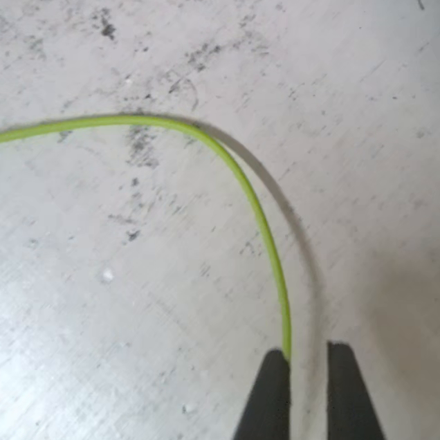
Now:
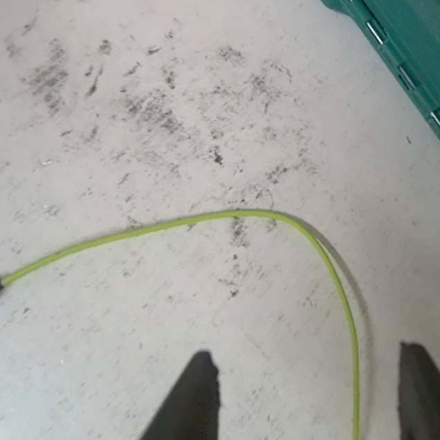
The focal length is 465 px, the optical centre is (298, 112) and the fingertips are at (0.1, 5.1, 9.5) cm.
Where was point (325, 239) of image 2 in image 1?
[263, 166]
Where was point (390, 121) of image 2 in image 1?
out of view
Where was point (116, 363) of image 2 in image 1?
out of view
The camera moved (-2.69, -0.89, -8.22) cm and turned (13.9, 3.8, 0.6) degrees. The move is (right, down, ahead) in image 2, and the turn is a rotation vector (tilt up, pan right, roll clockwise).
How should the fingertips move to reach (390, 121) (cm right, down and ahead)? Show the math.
Same point in image 1: out of view, so can't triangulate
Depth ≈ 23.6 cm
Right of the camera = (x - centre x) × depth / focal length = (390 - 298) × 23.6 / 465 = 4.7 cm
Down from the camera = (y - centre y) × depth / focal length = (121 - 112) × 23.6 / 465 = 0.5 cm
From the fingertips = (right, down, depth) - fingertips = (4.7, 0.5, 23.6) - (0.1, 5.1, 9.5) = (4.6, -4.6, 14.1) cm
Between the fingers? no
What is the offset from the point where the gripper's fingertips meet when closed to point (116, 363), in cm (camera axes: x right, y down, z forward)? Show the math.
Same point in image 1: out of view, so can't triangulate
Depth ≈ 18.1 cm
Right of the camera ≈ -7.1 cm
Down from the camera ≈ 9.1 cm
From the fingertips = (right, down, depth) - fingertips = (-7.1, 9.1, 18.1) - (0.1, 5.1, 9.5) = (-7.2, 4.0, 8.6) cm
Between the fingers? no
